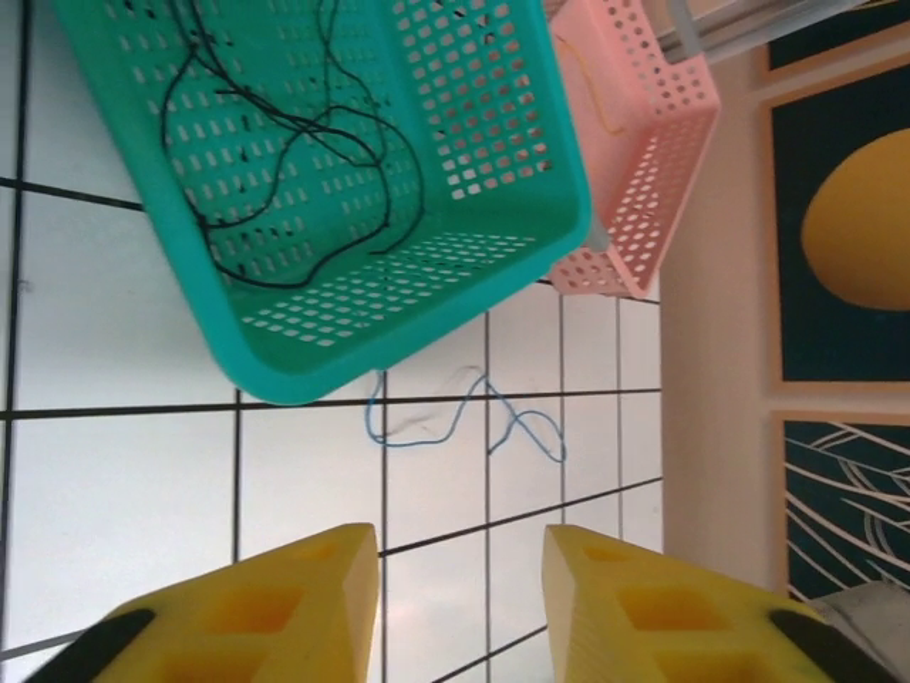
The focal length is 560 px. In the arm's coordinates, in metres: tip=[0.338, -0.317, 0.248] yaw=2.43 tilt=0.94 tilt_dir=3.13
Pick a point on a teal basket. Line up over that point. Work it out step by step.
Teal basket: at (459, 71)
Going straight down, the gripper lands at: (91, 449)
Offset right in the picture ~ 0.186 m
Offset up in the picture ~ 0.237 m
Picture right, in the arm's axes = (cos(yaw), sin(yaw)) = (cos(2.43), sin(2.43)) = (-0.757, 0.653)
Picture up, in the arm's axes = (-sin(yaw), cos(yaw)) = (-0.653, -0.757)
Move = offset right * picture right + offset up * picture up = 0.186 * (-0.757, 0.653) + 0.237 * (-0.653, -0.757) = (-0.296, -0.058) m
Goal = tip + move = (0.338, -0.317) + (-0.296, -0.058) = (0.042, -0.375) m
Distance to move = sqrt((-0.296)**2 + (-0.058)**2) = 0.302 m
Lined up before moving (within 0.02 m)? 0.302 >= 0.02, so no
